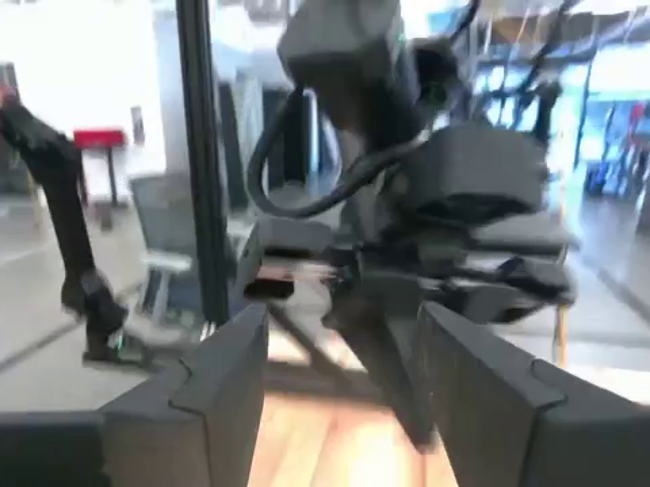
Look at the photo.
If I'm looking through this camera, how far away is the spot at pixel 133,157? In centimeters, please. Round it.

Depth: 468 cm.

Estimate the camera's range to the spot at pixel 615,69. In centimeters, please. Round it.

Roughly 456 cm from the viewpoint.

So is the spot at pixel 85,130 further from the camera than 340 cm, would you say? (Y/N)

Y

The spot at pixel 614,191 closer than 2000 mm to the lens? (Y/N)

N

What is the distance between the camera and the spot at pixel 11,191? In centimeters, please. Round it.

470 cm or so.

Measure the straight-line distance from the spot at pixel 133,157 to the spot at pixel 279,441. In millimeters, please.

That's roughly 4710 mm.

